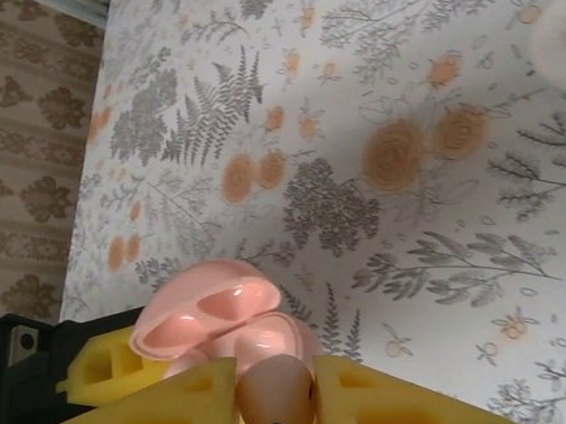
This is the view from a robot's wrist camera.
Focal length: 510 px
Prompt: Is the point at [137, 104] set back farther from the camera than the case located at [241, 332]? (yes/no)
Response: Yes

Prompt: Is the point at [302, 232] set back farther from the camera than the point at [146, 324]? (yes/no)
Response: Yes

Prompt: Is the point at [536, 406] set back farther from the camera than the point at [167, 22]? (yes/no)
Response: No

